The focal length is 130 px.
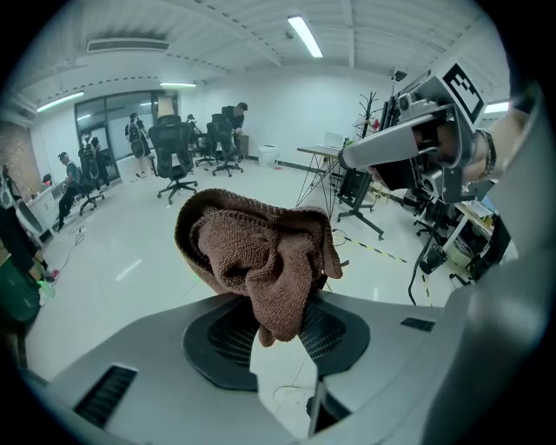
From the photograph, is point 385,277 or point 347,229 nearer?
point 385,277

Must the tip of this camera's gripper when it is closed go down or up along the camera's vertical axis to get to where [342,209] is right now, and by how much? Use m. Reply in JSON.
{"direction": "up", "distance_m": 0.159}

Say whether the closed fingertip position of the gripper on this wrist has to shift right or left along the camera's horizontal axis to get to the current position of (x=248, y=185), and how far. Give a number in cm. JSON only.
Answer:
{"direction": "left", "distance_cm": 45.3}

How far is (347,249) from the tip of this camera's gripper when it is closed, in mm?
1276

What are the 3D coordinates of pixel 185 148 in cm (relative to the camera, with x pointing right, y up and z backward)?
(-114.1, 89.3, -138.6)

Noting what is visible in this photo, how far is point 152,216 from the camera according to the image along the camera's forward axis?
4.164ft

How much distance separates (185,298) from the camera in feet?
2.18

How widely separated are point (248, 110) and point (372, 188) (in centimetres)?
392.8

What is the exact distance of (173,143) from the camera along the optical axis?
1219 mm

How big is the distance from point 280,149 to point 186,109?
12.830ft

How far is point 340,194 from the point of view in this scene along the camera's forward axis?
2.22 m

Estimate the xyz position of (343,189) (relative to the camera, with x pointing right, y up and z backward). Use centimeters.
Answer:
(126.3, 51.0, -217.5)

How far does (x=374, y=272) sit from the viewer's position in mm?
919

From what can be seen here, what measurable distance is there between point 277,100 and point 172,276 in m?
4.10

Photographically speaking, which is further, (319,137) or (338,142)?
(319,137)

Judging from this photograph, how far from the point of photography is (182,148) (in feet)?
4.37

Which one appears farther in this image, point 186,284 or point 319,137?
point 319,137

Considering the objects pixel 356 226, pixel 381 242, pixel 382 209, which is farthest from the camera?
pixel 382 209

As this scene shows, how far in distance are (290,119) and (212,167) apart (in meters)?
2.35

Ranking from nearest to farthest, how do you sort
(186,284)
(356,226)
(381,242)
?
(186,284) < (381,242) < (356,226)

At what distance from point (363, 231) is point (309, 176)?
1921 millimetres

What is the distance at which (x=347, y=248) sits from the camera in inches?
45.36

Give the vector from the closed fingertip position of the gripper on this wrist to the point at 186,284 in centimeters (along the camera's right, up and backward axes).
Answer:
(-60.9, -41.2, -63.2)

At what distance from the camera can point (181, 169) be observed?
1.44 meters

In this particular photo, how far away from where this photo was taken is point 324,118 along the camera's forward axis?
252.6 cm

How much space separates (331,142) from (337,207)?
1.19 m

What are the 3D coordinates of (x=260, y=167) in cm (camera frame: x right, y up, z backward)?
(-35.1, 128.7, -323.7)
